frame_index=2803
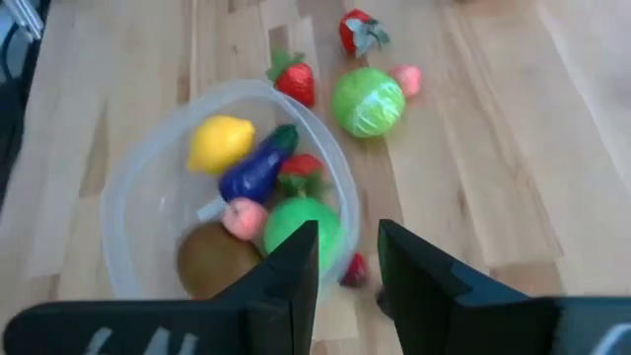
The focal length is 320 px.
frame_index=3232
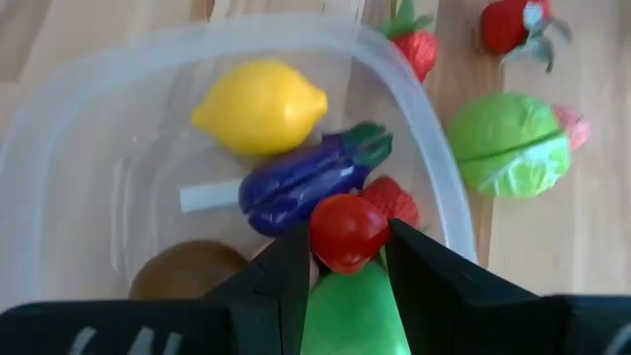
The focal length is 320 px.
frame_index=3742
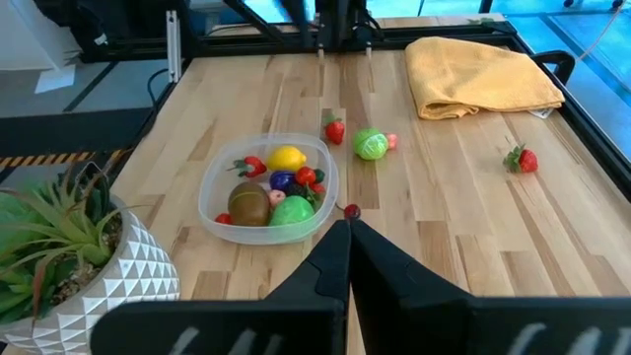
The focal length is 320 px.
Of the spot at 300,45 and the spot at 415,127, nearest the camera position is the spot at 415,127.
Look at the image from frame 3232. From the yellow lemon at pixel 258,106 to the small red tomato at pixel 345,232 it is 7 cm.
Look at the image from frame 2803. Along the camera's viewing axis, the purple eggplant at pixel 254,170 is 22 cm out.
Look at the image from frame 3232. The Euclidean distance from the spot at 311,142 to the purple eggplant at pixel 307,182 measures 3 cm.
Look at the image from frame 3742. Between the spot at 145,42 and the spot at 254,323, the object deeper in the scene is the spot at 145,42.
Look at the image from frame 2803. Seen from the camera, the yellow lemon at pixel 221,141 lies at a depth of 23 cm.
